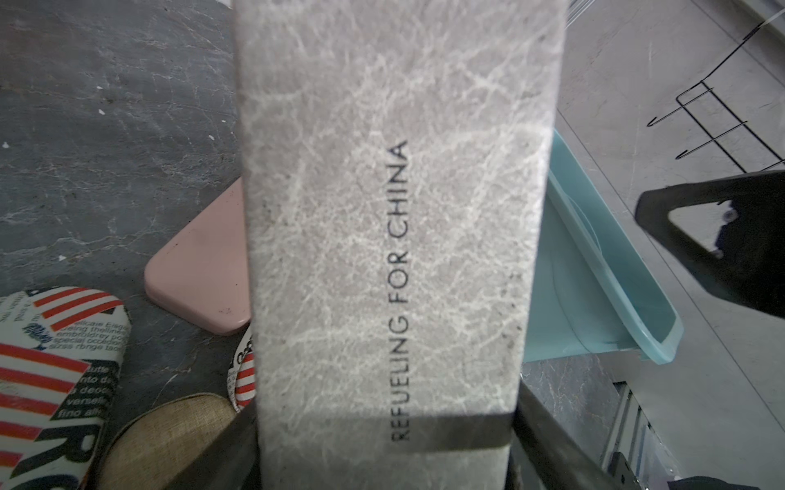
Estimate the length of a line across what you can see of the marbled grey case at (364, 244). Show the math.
True size ≈ 6.2 cm
Endpoints: (248, 244), (536, 244)
Size in pixels = 536 - 248 = 288 px
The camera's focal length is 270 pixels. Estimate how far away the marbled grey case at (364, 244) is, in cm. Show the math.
Distance = focal length * true size / size in pixels = 270 * 6.2 / 288 = 5.8 cm
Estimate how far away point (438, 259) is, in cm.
6.0
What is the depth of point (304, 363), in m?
0.06
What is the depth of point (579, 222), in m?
0.25
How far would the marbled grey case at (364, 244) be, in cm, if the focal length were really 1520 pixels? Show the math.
Distance = focal length * true size / size in pixels = 1520 * 6.2 / 288 = 32.7 cm
